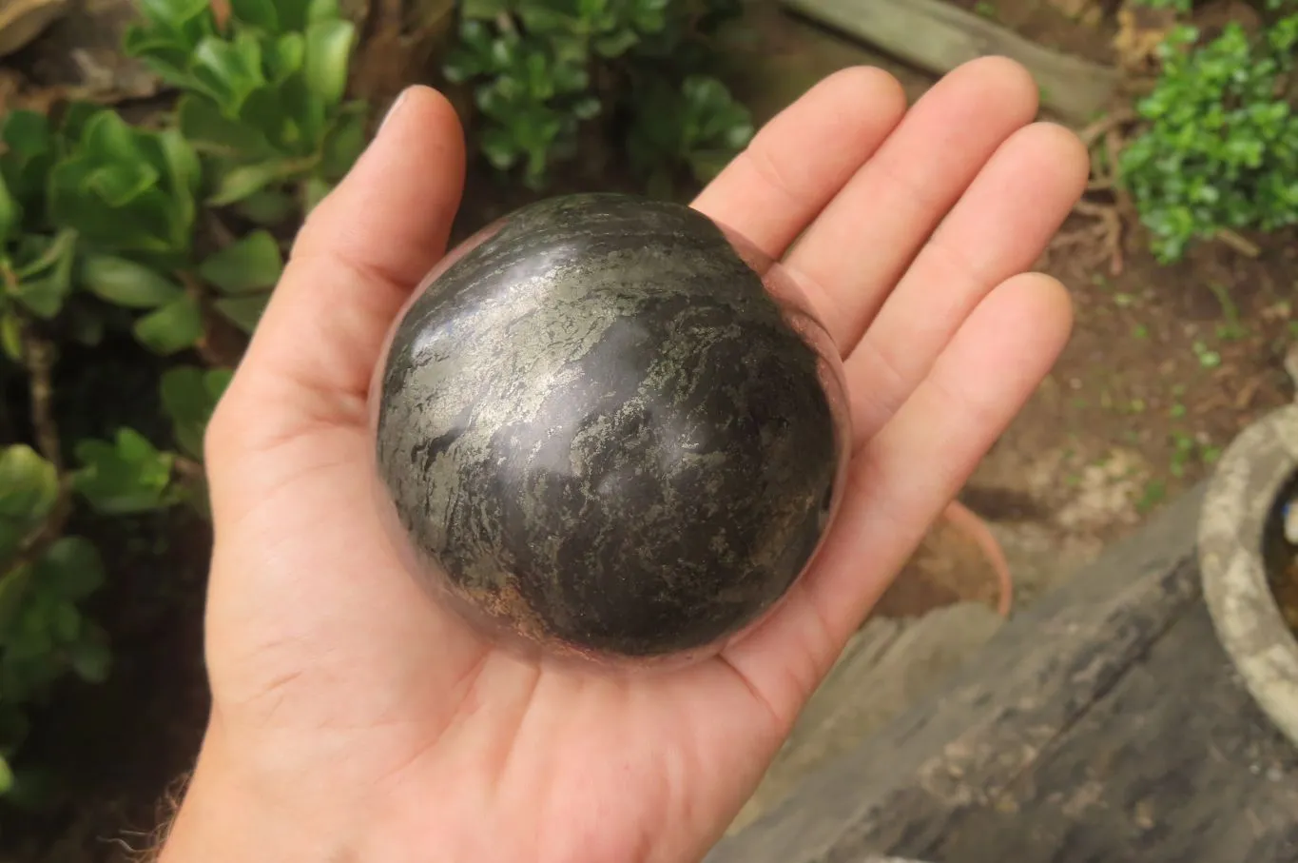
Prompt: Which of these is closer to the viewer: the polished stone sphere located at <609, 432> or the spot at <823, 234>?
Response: the polished stone sphere located at <609, 432>

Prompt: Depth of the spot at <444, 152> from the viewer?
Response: 282 mm

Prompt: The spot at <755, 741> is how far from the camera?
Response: 279 mm

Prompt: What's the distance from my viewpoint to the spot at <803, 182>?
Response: 322 mm

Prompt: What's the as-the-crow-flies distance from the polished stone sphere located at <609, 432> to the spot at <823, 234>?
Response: 109 mm

